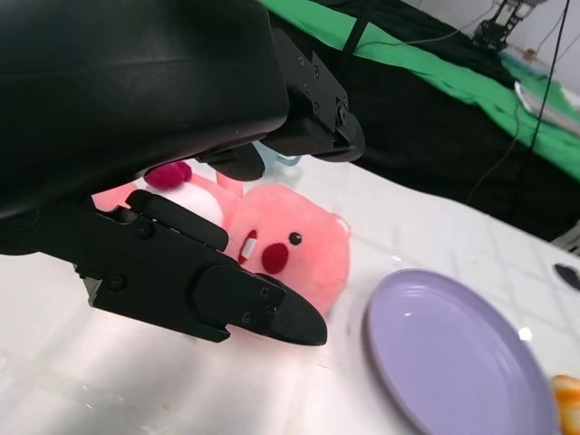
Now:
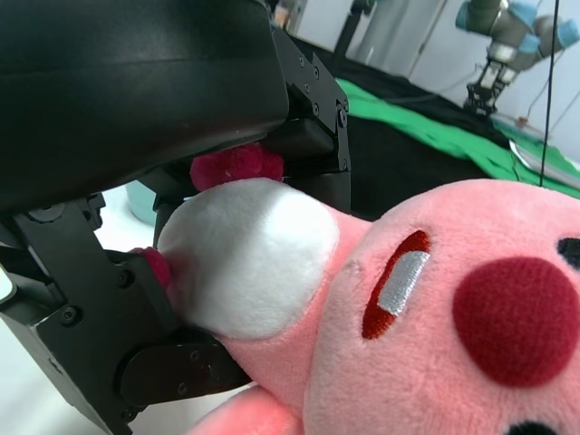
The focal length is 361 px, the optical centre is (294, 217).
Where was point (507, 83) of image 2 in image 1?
[521, 18]
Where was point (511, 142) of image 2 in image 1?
[516, 83]
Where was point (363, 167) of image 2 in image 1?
[384, 110]
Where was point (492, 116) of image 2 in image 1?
[502, 51]
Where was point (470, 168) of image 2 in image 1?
[478, 114]
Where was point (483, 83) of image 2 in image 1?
[498, 20]
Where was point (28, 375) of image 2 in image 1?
hidden
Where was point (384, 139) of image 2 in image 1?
[405, 85]
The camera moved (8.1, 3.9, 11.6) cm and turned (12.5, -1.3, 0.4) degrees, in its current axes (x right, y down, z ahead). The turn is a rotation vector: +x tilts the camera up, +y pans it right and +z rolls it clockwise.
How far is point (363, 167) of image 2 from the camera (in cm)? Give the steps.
Same point in image 1: (384, 110)
Lens distortion: small
Without the rotation = (384, 110) rotated by (-12.5, 1.3, -0.4) degrees = (389, 191)
Parallax in x = 389 - 363 = 26 px
Pixels from centre = 389 - 294 = 95 px
Depth = (focal length * move right - pixels from centre * move ahead) / parallax = (361 * 8.1 - 95 * 11.6) / 26 = (2924.1 - 1102) / 26 = 1822.1 / 26 = 70.1 cm
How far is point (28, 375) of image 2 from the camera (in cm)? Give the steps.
Same point in image 1: hidden, so can't triangulate
Depth ≈ 20.0 cm
